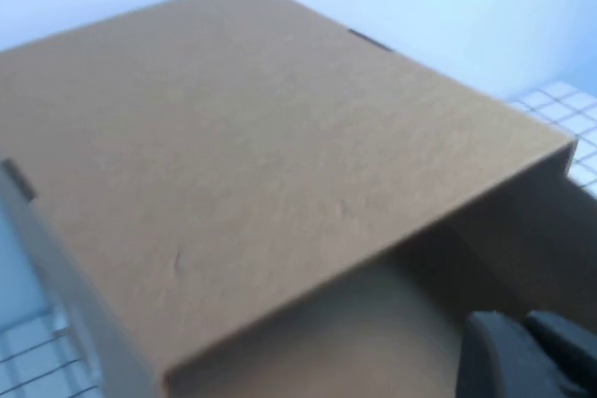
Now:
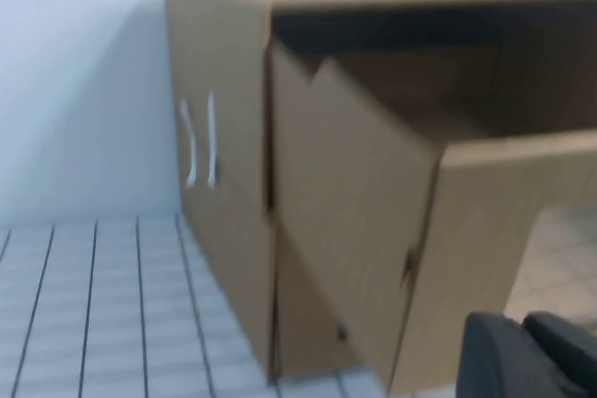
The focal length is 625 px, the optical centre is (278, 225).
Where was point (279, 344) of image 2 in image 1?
out of view
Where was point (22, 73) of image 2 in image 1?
out of view
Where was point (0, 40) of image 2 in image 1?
out of view
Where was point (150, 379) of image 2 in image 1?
out of view
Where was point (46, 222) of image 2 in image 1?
out of view
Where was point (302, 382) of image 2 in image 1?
out of view
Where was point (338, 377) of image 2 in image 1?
out of view
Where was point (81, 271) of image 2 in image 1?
out of view
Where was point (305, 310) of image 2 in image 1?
out of view
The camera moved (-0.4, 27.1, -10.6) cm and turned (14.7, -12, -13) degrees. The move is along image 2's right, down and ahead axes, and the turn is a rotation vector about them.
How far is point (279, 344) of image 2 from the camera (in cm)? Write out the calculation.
Same point in image 1: out of view, so can't triangulate
Estimated depth ~ 41.0 cm
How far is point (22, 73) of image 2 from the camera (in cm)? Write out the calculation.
Same point in image 1: out of view, so can't triangulate
Estimated depth ~ 60.7 cm
